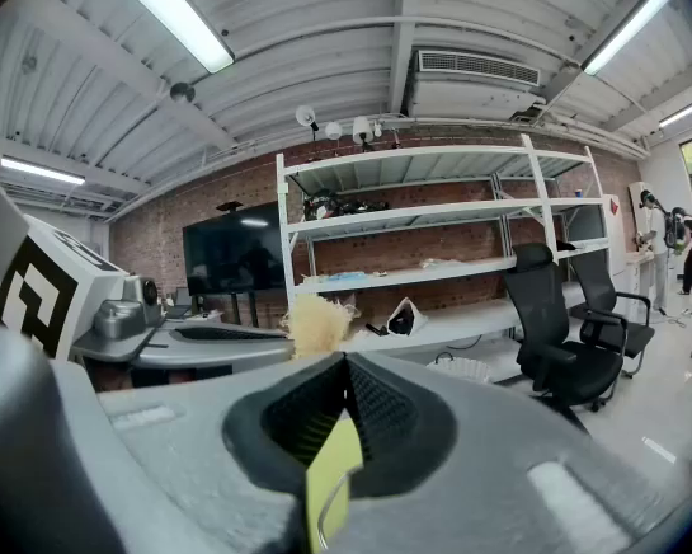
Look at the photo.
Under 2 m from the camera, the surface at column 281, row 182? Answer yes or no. yes
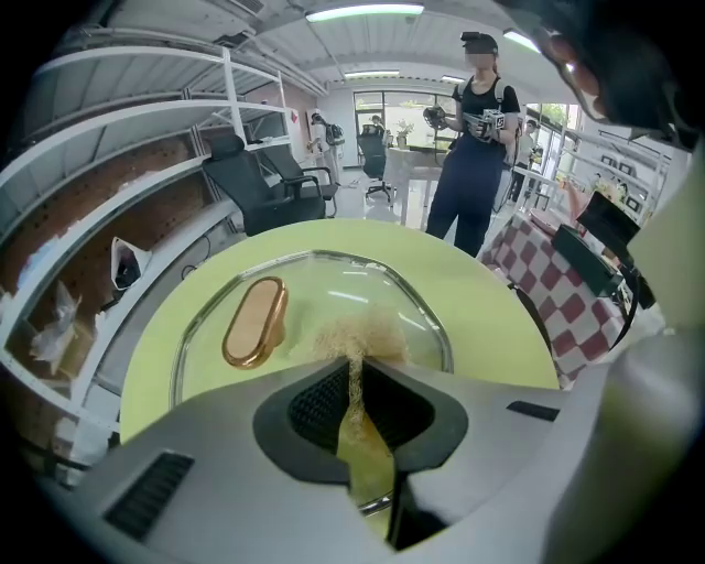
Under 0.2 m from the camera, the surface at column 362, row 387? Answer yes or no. yes
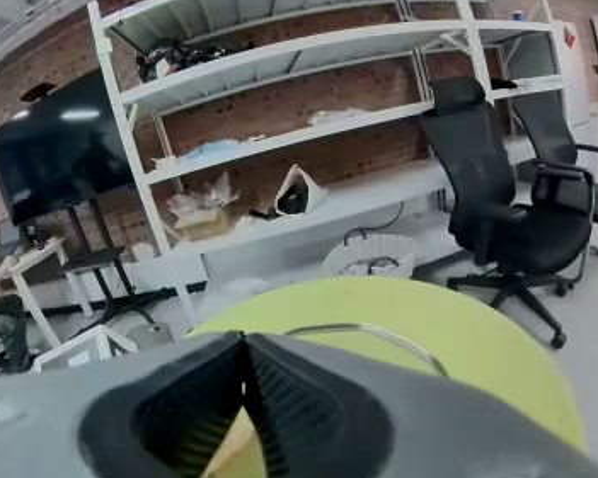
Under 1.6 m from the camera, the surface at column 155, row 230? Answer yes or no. yes
